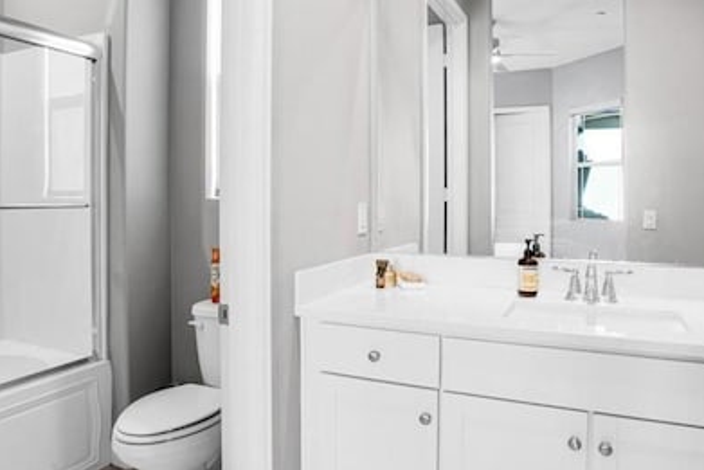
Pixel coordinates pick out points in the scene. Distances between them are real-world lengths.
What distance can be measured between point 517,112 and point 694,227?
2.18 feet

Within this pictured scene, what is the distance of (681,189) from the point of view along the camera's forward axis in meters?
1.73

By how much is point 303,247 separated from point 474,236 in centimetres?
69

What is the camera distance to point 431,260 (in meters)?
2.08

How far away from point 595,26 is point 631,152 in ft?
1.44

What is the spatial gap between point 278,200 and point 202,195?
1.25 metres

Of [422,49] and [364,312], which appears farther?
[422,49]

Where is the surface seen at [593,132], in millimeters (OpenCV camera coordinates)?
(806, -346, 1839)

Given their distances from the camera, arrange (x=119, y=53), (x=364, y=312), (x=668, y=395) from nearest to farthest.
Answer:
(x=668, y=395) → (x=364, y=312) → (x=119, y=53)

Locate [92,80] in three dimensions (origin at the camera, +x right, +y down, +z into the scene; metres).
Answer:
(-1.18, -0.71, 2.51)

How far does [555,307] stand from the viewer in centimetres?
172

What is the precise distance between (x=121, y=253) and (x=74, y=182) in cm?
38

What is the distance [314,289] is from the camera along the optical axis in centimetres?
174

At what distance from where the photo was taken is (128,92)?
2520mm

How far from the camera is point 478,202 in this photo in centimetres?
205

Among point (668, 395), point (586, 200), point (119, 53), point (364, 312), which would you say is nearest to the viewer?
point (668, 395)

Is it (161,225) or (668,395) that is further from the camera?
(161,225)

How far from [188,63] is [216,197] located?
2.25 ft

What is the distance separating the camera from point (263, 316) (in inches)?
60.5

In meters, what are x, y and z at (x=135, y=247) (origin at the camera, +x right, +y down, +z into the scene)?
(-1.00, 0.05, 2.60)

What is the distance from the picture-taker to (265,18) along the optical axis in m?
1.48

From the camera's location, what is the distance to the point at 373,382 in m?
1.56

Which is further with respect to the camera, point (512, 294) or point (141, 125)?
point (141, 125)
